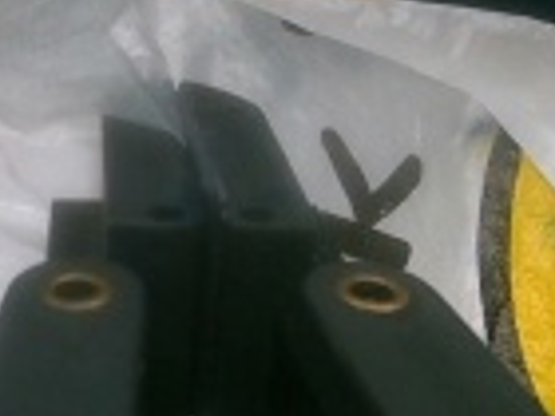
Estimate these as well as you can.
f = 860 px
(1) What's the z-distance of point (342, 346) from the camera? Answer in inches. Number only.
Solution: 2.7
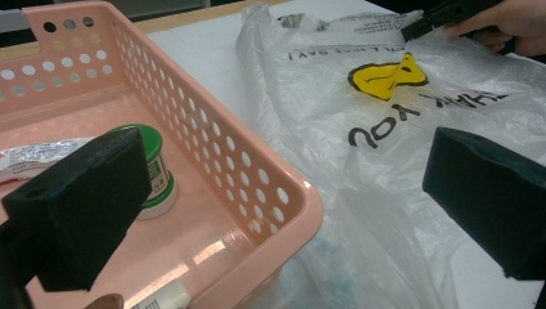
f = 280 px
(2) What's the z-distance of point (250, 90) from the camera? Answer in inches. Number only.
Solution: 12.4
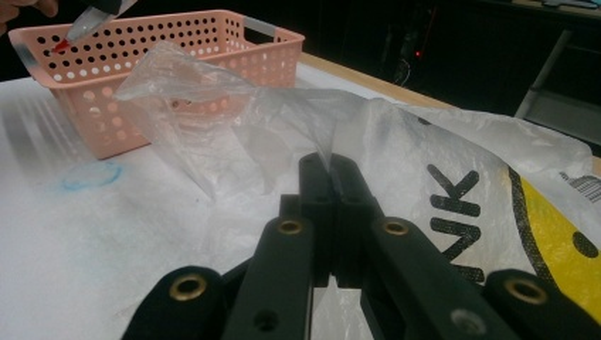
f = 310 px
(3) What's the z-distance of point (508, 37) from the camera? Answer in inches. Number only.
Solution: 55.6
